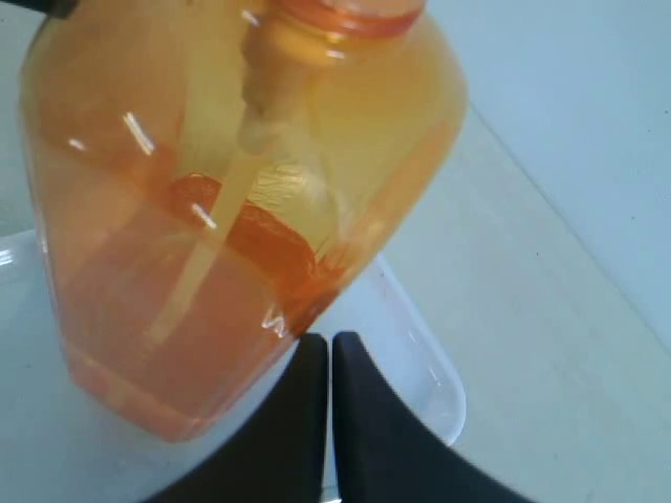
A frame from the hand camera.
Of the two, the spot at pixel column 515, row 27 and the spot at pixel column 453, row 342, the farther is the spot at pixel column 515, row 27.
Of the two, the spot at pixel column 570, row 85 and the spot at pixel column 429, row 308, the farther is the spot at pixel column 570, row 85.
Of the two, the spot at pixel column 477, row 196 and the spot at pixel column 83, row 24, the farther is the spot at pixel column 477, row 196.
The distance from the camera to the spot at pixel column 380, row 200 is 37 centimetres.
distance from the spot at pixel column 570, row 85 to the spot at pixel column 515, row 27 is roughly 6 centimetres
